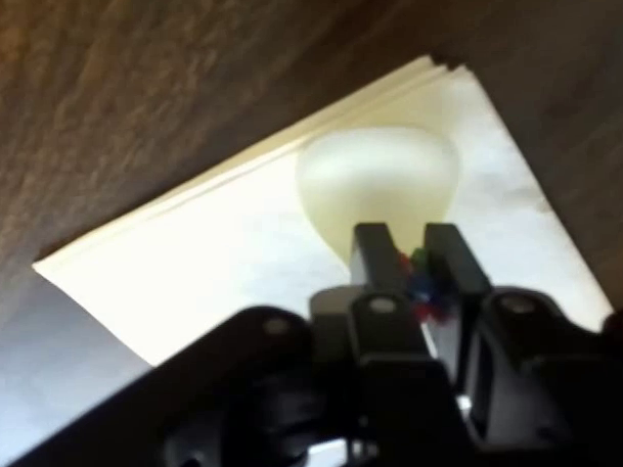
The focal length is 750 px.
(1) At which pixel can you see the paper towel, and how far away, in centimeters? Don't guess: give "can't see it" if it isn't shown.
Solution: [211, 261], 19.9 centimetres
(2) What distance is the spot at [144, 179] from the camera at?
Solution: 17.9 centimetres.
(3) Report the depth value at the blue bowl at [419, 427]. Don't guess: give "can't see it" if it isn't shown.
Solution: can't see it
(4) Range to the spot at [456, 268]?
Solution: 14.8 centimetres.
